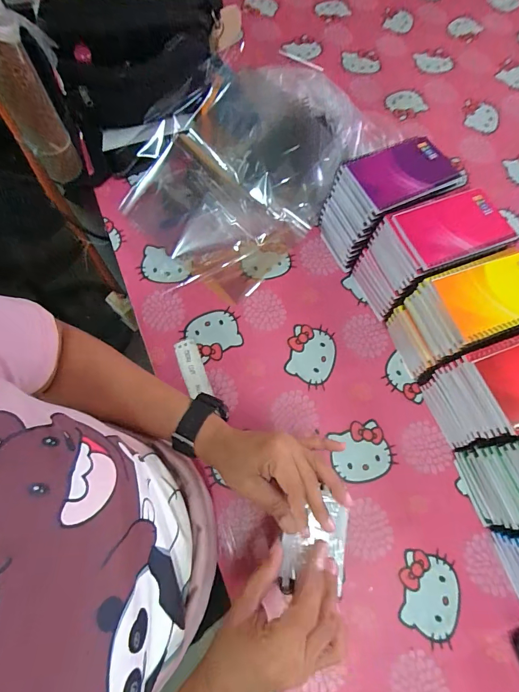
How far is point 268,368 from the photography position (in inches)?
20.23

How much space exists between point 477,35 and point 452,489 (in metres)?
0.935

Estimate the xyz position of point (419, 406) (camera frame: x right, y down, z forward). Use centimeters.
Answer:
(22.2, 8.3, 49.8)

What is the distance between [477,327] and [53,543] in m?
0.424

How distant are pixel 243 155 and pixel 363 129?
223 mm

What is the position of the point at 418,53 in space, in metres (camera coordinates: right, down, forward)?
(0.329, -0.604, 0.745)

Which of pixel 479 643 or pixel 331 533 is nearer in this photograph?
pixel 331 533

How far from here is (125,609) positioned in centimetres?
22.5

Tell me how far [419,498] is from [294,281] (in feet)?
1.132

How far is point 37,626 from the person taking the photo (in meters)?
0.182

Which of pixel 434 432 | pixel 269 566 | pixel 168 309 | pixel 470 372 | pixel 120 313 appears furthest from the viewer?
pixel 120 313

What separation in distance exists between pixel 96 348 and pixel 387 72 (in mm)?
785

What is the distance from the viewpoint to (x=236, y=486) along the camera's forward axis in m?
0.330

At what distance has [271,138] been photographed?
0.605 meters

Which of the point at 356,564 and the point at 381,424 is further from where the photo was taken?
the point at 381,424

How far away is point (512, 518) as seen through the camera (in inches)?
15.60

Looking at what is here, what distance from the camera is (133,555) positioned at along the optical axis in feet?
0.794

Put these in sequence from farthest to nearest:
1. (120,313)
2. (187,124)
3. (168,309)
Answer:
(120,313), (187,124), (168,309)

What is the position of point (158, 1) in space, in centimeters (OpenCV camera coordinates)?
(-15.4, -52.4, 54.9)

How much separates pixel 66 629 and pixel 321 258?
527mm

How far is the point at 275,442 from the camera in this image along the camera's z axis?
327 mm

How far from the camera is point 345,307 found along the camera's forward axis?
1.799ft

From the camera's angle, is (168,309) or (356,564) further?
(168,309)
